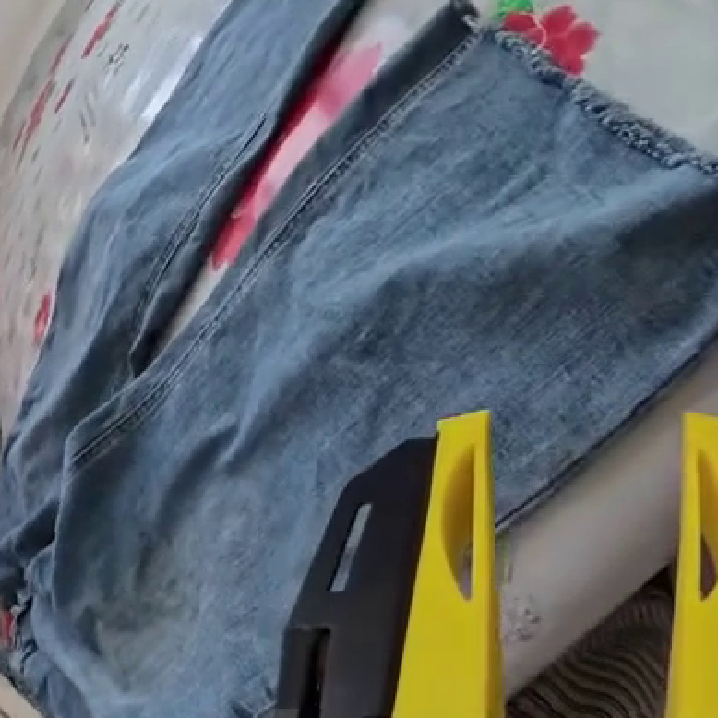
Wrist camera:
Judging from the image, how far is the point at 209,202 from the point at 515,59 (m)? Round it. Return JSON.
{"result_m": 0.31}
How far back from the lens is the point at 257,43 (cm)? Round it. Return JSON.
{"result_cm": 55}
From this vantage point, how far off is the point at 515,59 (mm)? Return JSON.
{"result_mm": 298}
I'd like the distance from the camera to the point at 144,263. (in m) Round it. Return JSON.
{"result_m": 0.53}
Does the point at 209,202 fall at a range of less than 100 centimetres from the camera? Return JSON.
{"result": true}
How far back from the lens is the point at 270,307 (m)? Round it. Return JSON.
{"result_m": 0.41}
